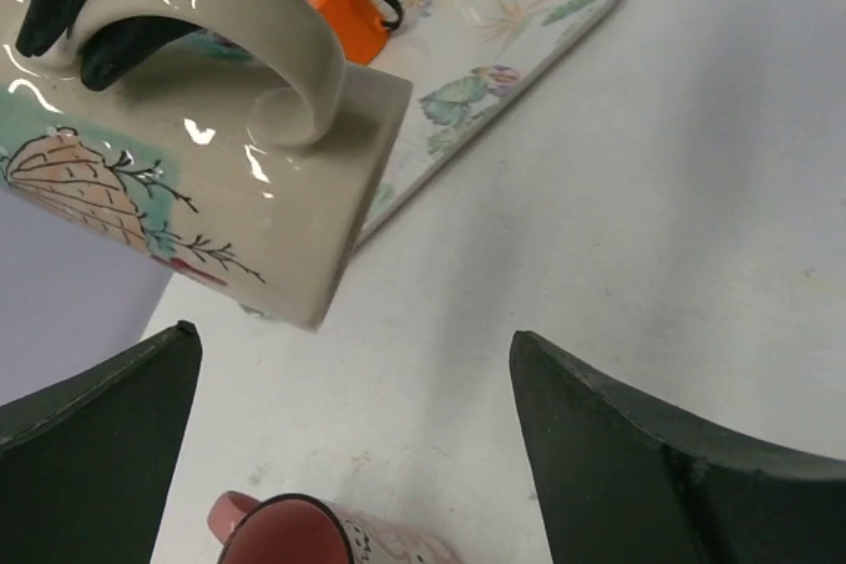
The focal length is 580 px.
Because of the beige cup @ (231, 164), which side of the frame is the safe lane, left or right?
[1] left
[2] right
[2] right
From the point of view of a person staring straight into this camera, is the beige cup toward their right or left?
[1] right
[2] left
[1] right
